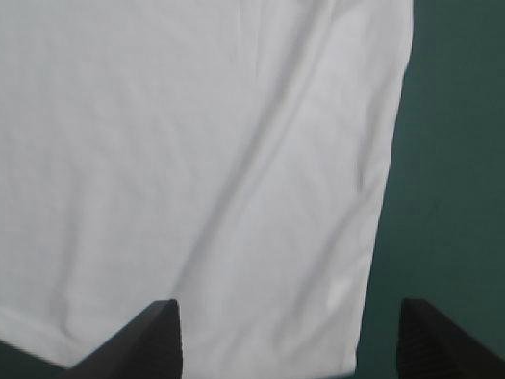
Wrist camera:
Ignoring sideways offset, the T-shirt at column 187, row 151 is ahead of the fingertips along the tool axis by 212 millimeters.
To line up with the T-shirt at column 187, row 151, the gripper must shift left.
